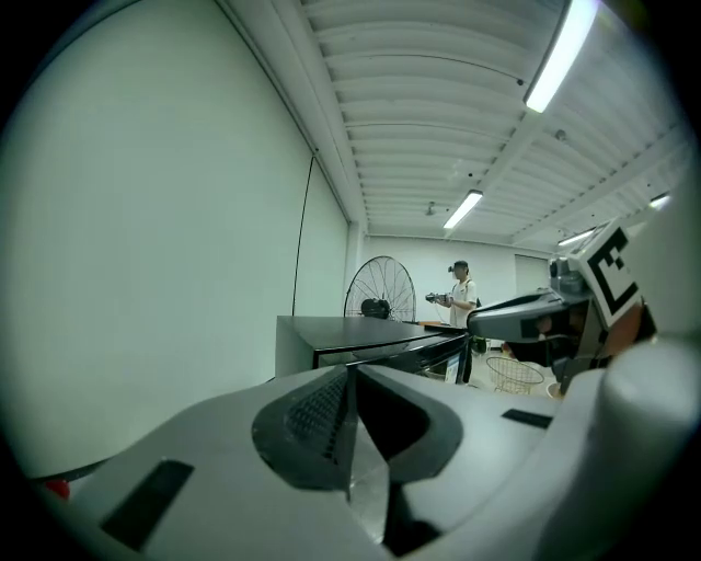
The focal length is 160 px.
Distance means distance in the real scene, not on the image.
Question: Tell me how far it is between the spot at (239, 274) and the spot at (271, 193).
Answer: Approximately 0.57 m

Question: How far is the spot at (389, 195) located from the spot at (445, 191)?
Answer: Approximately 0.96 m

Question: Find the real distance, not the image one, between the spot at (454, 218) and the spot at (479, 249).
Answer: Approximately 1.97 m

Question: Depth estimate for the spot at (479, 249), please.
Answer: Approximately 3.59 m

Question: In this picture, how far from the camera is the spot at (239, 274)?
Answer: Approximately 0.77 m

